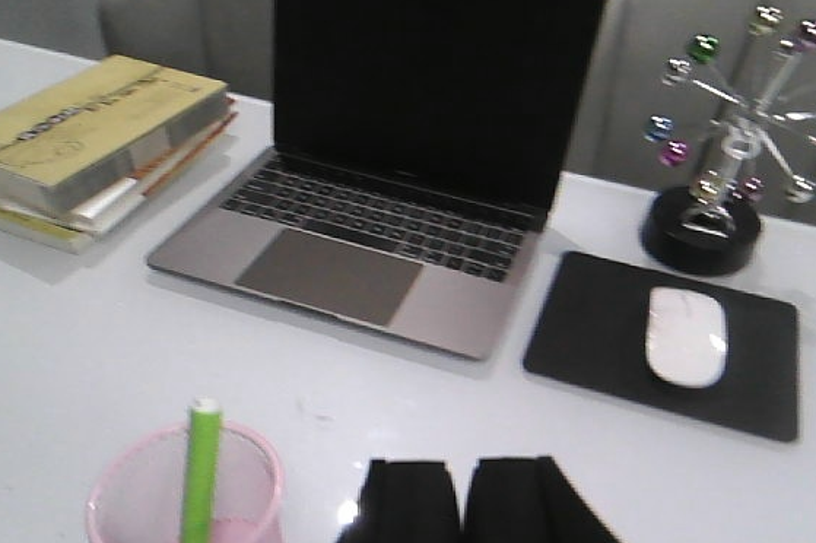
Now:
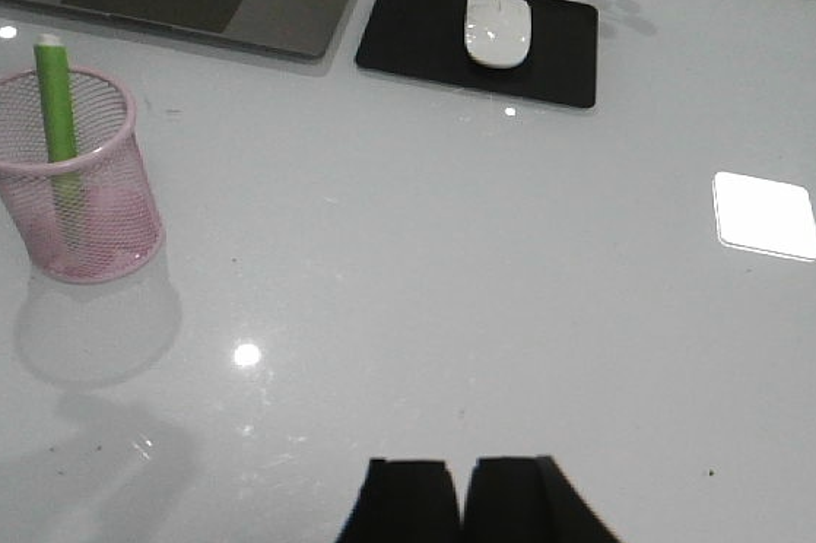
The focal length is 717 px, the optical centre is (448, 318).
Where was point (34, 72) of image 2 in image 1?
[184, 430]
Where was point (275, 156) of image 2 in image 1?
hidden
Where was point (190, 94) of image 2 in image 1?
[345, 396]
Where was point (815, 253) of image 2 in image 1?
out of view
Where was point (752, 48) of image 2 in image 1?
out of view
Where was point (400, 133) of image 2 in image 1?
[567, 463]
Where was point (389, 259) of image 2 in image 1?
out of view
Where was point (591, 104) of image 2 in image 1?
[794, 437]
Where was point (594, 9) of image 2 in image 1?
[795, 309]
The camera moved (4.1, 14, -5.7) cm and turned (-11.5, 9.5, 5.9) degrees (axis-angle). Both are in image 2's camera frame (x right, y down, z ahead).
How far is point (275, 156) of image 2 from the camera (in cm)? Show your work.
Same point in image 1: hidden, so can't triangulate
Depth ≈ 53.4 cm
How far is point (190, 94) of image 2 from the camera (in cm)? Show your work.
Same point in image 1: (345, 396)
Lens distortion: small
With the camera's turn undone = (345, 396) rotated by (11.5, -9.5, -5.9) degrees = (221, 269)
Shift in y = 269 − 94 = 175 px
Pixels from centre = 269 − 318 = -49 px
Depth = (focal length × move down − pixels from centre × move ahead) / shift = (717 × 14 − (-49) × (-5.7)) / 175 = (10038 − 279.3) / 175 = 9758.7 / 175 = 55.8 cm
